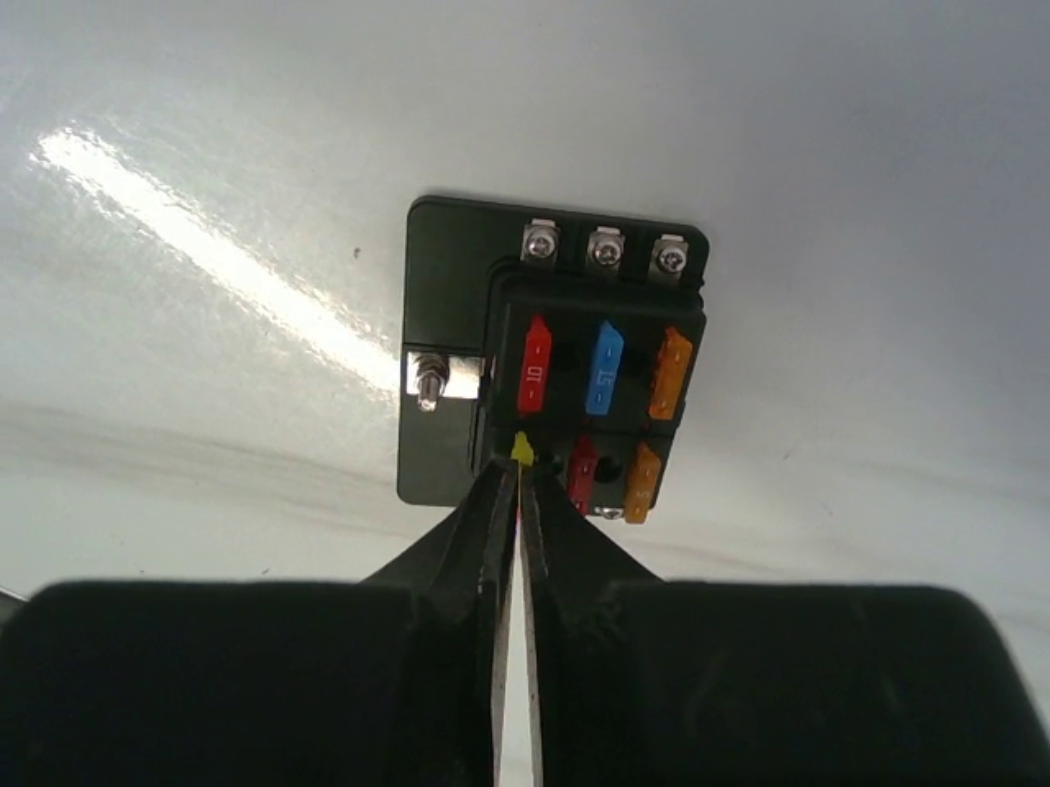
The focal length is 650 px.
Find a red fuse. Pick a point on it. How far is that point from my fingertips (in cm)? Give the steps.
Where the fingertips would meet: pixel (505, 476), depth ≈ 14.9 cm
Red fuse: pixel (537, 340), depth ≈ 13.8 cm
Ahead = object depth − fingertip depth = 13.8 − 14.9 = -1.1 cm
Right of the fingertips ≈ 0.7 cm
Down from the fingertips ≈ -3.0 cm
Straight-line distance = √(ahead² + right² + down²) = √((-1.1)² + 0.7² + (-3.0)²) = 3.3 cm
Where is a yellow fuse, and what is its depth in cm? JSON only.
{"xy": [643, 476], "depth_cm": 15.4}
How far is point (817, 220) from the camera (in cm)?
15.3
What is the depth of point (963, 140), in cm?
14.5
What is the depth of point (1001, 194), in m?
0.152
